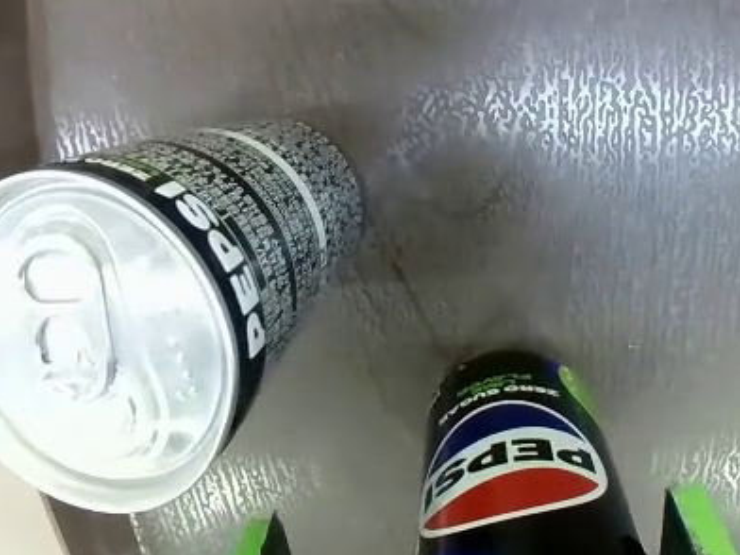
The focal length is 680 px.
[request] Along the viewing direction, how far away is the upright dark can located at (521,510)?
[reply] approx. 12.5 cm
[request] Which has more distance from the camera: pixel (170,202) or pixel (574,306)?
[reply] pixel (574,306)
[request] Give me the depth of pixel (84,110).
[reply] approx. 20.5 cm
[request] How far are pixel (218,191) and the upright dark can located at (521,510) from each other?
[reply] approx. 8.1 cm
[request] is pixel (161,42) closer than 40 cm to the camera
True or false?
[reply] true
[request] Pixel (465,476) — depth?
[reply] approx. 14.3 cm
[request] Which sits further from the lens, pixel (218,191) or pixel (710,80)?
[reply] pixel (710,80)
